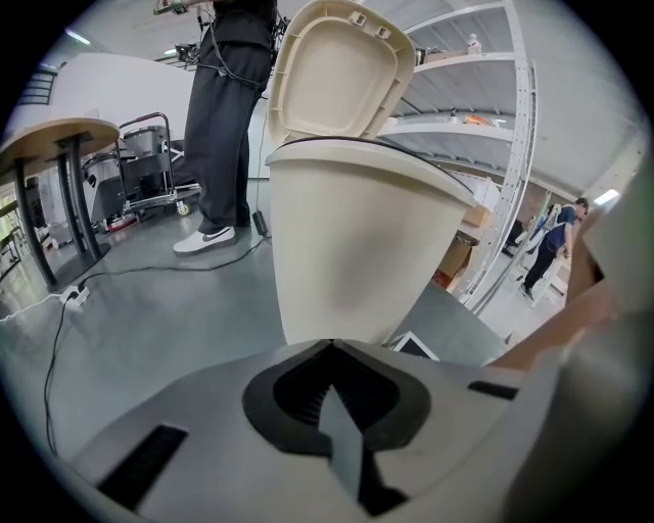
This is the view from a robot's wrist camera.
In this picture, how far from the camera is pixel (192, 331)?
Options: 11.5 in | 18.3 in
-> 11.5 in
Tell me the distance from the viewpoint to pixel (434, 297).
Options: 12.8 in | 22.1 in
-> 22.1 in
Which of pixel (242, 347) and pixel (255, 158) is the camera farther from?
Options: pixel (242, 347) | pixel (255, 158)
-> pixel (255, 158)
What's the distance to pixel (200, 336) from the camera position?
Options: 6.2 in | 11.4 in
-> 11.4 in
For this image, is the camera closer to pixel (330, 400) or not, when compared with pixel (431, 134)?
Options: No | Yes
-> Yes
